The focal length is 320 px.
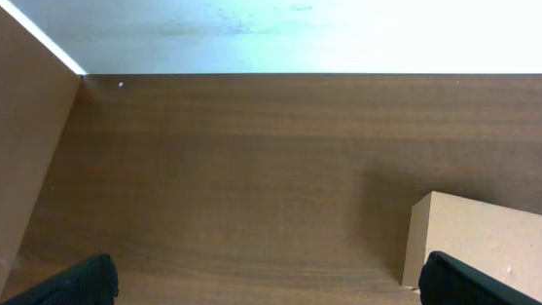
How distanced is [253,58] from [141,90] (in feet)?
0.889

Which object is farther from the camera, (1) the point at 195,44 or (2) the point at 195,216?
(1) the point at 195,44

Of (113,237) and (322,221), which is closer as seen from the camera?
(322,221)

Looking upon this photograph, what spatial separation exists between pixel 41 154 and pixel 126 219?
0.805ft

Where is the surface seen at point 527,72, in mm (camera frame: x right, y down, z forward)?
(514, -160, 619)

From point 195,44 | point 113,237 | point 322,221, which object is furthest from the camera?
point 195,44

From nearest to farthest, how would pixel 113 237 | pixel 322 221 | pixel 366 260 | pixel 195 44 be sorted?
1. pixel 366 260
2. pixel 322 221
3. pixel 113 237
4. pixel 195 44

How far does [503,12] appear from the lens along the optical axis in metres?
0.497

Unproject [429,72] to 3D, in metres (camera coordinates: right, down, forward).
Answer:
(0.328, -0.165, 0.647)

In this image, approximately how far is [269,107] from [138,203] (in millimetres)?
320

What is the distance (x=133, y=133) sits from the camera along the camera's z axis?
67.8cm

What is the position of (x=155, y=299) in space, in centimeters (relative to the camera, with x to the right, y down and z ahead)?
(-19.7, 25.0, 53.4)

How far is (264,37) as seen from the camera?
602 millimetres

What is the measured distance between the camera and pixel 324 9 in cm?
52.7

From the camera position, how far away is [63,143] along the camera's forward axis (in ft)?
2.263

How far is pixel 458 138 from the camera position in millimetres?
584

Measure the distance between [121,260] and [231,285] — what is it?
209mm

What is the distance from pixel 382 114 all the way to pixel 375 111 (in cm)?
1.6

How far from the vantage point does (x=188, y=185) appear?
0.613 m

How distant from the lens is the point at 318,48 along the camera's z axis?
61.3 centimetres

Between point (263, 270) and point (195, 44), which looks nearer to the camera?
point (263, 270)

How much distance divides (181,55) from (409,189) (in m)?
0.525

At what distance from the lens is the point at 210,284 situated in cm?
53.4
